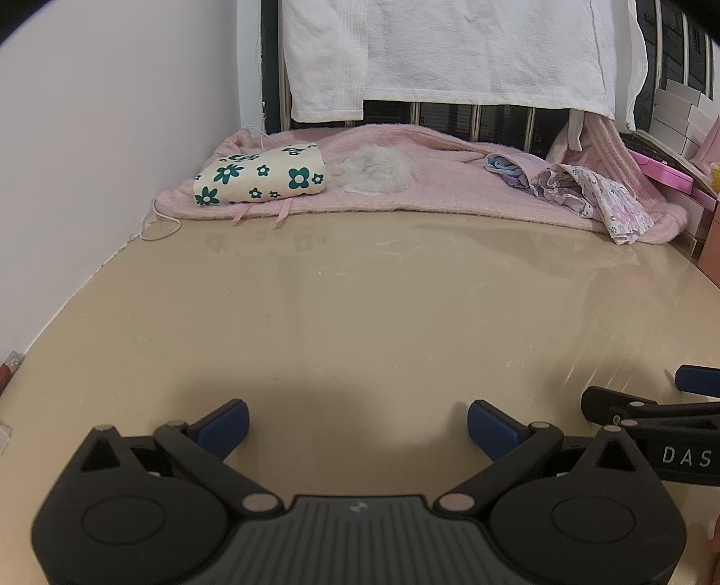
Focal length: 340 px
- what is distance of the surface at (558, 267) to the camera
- The distance from the camera to the surface at (558, 267) is 29.8cm.
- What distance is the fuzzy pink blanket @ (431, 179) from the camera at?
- The image puts the fuzzy pink blanket @ (431, 179) at a depth of 43.4cm.
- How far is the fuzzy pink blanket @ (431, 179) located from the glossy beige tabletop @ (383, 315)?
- The 3D distance between the fuzzy pink blanket @ (431, 179) and the glossy beige tabletop @ (383, 315) comes to 29.6cm.
